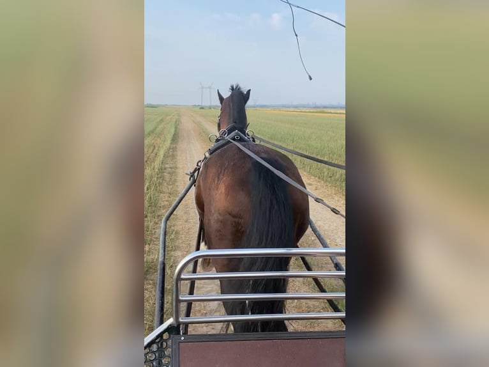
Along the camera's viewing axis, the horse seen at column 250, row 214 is 3364 millimeters out.
